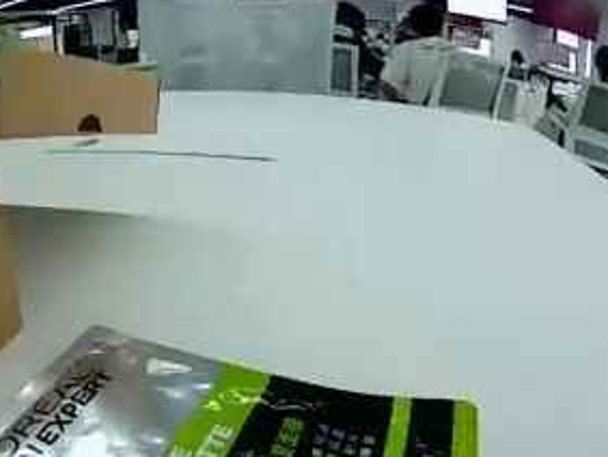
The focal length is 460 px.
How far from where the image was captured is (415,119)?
796 mm

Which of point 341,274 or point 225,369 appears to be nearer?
point 225,369

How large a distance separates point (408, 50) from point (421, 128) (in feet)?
6.24

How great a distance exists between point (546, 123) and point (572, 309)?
10.289 feet

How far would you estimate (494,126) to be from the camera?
2.802ft

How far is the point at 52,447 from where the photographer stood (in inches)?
4.27

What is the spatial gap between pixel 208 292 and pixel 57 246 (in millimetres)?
114

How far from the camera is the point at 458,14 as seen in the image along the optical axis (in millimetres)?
3023

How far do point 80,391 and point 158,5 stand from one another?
608.9 centimetres

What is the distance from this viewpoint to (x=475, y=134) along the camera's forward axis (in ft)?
2.37

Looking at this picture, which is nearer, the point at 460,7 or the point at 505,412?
the point at 505,412

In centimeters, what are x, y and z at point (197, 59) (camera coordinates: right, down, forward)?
(-26.3, -45.2, 111.6)

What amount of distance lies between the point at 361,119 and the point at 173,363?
2.080 ft

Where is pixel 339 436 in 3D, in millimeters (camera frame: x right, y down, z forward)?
(13, 63, 128)

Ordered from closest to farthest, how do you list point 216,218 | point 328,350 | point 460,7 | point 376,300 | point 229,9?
point 328,350 → point 376,300 → point 216,218 → point 229,9 → point 460,7

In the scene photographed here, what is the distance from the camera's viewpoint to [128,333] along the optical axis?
18.2 cm

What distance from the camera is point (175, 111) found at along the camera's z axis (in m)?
0.75

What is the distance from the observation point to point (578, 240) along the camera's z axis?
0.33 meters

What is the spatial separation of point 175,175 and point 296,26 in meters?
0.80

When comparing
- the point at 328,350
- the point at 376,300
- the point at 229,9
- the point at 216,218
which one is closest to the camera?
the point at 328,350

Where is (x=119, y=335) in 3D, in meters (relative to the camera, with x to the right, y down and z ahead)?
(-0.074, 0.043, 0.170)

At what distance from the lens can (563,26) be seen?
106.84 inches

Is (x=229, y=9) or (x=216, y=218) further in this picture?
(x=229, y=9)
